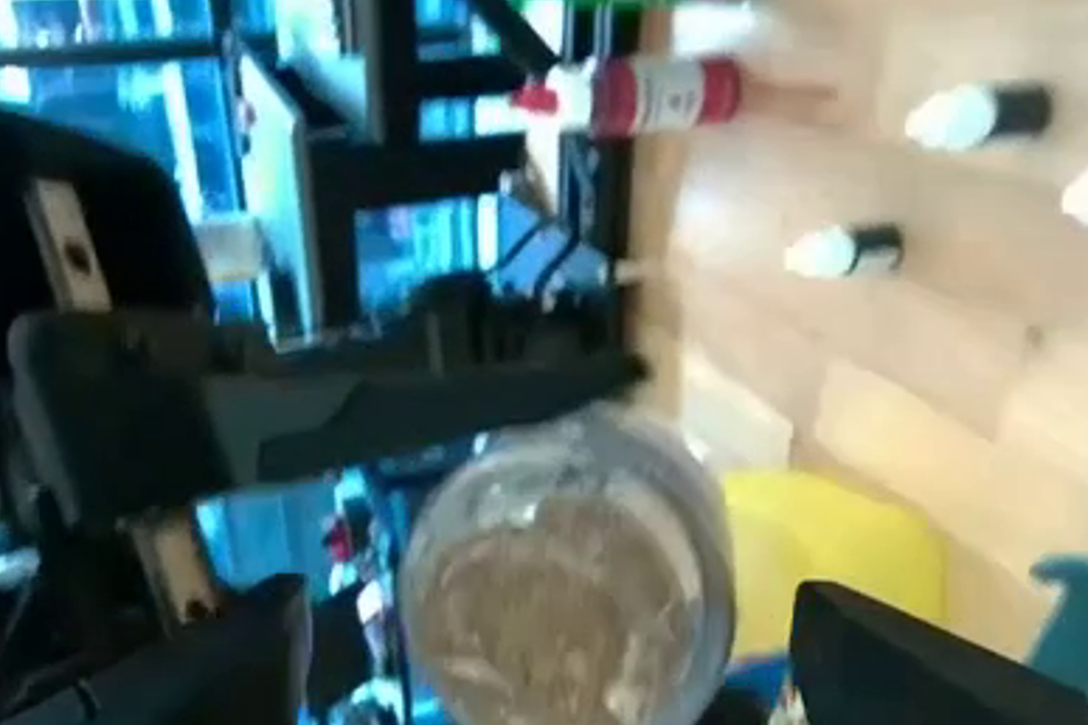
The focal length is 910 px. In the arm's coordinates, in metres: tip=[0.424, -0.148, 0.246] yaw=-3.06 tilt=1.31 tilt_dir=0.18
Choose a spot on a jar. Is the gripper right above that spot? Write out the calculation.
Jar: at (572, 597)
Spot straight below the gripper: (547, 616)
Offset right in the picture ~ 0.008 m
Offset up in the picture ~ 0.007 m
Picture right, in the arm's axes = (cos(yaw), sin(yaw)) = (cos(-3.06), sin(-3.06)) = (-0.997, -0.082)
Picture up, in the arm's axes = (-sin(yaw), cos(yaw)) = (0.082, -0.997)
Move = offset right * picture right + offset up * picture up = 0.008 * (-0.997, -0.082) + 0.007 * (0.082, -0.997) = (-0.007, -0.008) m
New position = tip + move = (0.424, -0.148) + (-0.007, -0.008) = (0.417, -0.156) m
Distance to move = sqrt((-0.007)**2 + (-0.008)**2) = 0.011 m
Lined up (within 0.02 m)? 0.011 < 0.02, so yes
